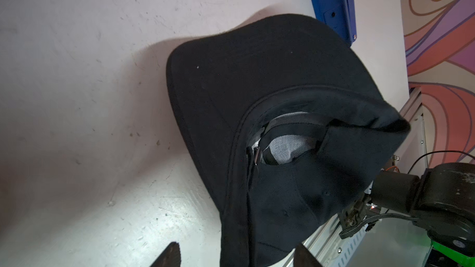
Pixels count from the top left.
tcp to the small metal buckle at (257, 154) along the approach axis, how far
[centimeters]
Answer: about 7.3 cm
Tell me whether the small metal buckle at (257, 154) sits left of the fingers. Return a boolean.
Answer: false
